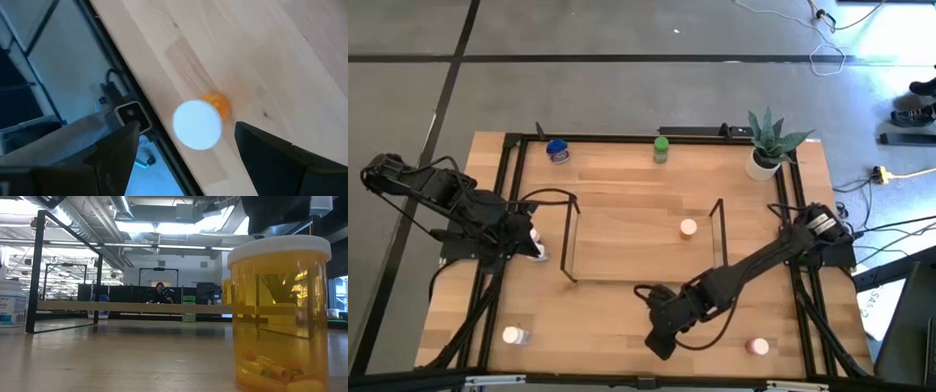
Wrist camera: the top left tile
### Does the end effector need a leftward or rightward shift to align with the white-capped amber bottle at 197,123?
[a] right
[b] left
a

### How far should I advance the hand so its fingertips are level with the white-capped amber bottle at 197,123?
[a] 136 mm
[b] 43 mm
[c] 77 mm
b

